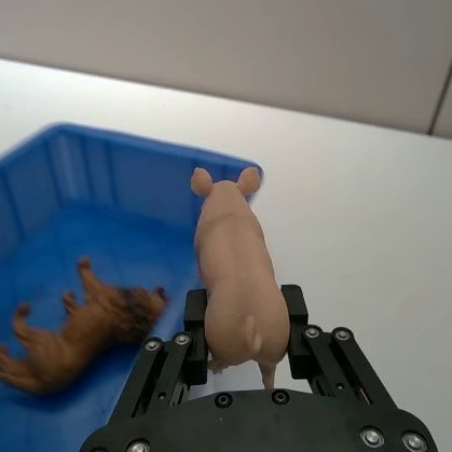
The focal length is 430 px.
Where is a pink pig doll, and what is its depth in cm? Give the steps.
Position in the image: (235, 258)
Edge pixels: (203, 281), (274, 273)
Span in pixels = sqrt((274 - 203)^2 + (281 - 273)^2) = 71 px
Actual span: about 2.7 cm
Depth = focal length * actual span / span in pixels = 430 * 2.7 / 71 = 16.4 cm
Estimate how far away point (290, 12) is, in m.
0.503
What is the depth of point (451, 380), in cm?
25.9
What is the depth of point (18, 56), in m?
0.649
